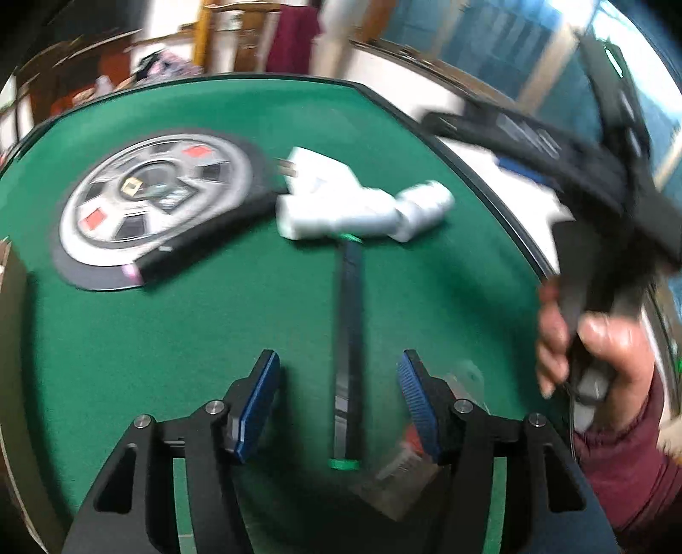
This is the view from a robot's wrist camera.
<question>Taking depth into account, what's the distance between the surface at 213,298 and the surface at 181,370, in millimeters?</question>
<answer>about 46mm</answer>
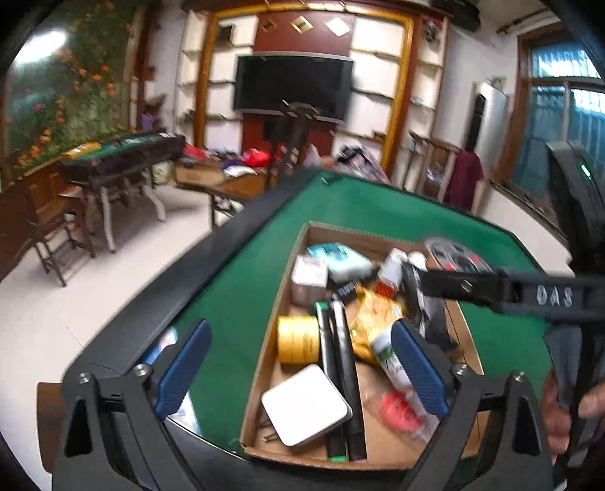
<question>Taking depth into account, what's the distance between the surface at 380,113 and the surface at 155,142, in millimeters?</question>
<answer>about 1996mm</answer>
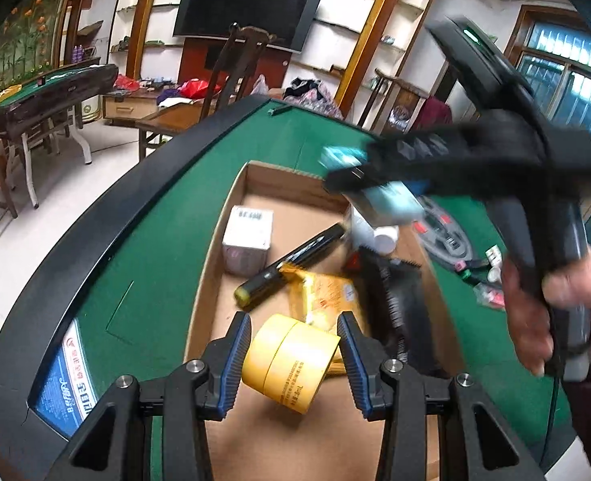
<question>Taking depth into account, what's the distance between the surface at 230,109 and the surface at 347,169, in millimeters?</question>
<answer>about 462mm</answer>
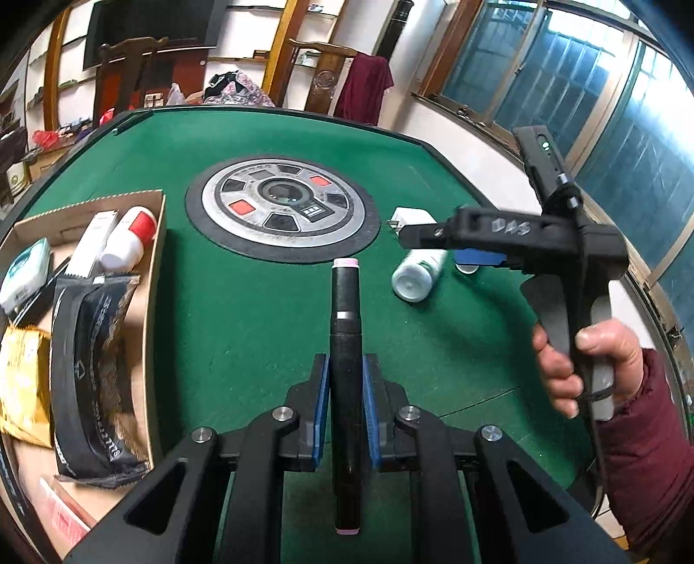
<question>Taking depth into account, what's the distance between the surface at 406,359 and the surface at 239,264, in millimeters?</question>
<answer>about 152mm</answer>
